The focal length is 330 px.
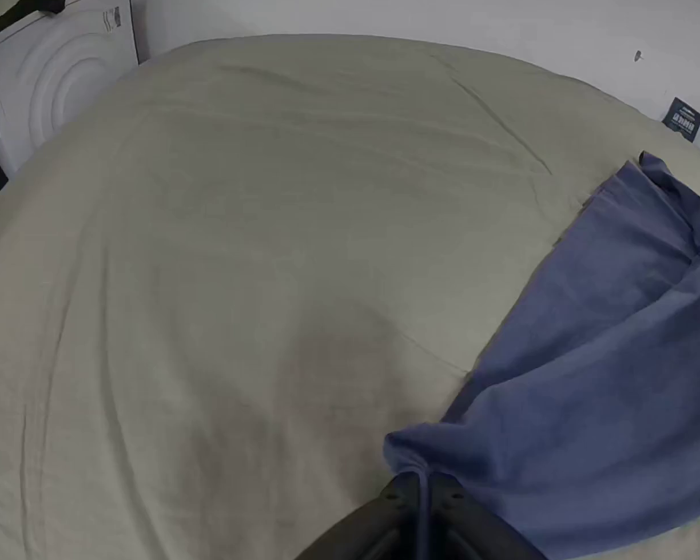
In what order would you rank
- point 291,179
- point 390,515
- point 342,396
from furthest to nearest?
1. point 291,179
2. point 342,396
3. point 390,515

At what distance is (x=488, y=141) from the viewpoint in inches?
11.54

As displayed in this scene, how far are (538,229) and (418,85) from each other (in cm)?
30.8

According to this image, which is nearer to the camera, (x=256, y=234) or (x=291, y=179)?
(x=256, y=234)

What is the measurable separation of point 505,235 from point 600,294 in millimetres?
79

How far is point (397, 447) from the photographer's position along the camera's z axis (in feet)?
0.404

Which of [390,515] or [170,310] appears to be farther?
[170,310]

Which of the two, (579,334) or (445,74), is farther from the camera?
(445,74)

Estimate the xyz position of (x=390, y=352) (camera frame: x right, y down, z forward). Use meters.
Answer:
(0.020, 0.035, 0.155)

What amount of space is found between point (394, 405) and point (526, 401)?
6.5 centimetres

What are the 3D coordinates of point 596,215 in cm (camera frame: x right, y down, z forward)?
(20.6, -6.7, 22.3)

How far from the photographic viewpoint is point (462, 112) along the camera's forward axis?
1.115 ft

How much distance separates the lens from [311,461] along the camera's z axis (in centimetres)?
12.5

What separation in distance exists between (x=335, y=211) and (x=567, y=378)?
175mm

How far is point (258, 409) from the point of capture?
140mm

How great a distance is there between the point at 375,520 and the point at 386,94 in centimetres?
41.8

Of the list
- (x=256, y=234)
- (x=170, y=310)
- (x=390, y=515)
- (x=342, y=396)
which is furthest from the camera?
(x=256, y=234)

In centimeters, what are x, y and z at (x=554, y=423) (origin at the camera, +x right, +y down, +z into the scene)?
(9.9, 6.9, 12.6)

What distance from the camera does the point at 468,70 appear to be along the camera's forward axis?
1.695ft

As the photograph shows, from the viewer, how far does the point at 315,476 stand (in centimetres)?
12.0

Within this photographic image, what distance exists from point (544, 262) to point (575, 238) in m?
0.048

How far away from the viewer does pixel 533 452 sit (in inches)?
4.69

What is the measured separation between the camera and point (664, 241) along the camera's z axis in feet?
0.687
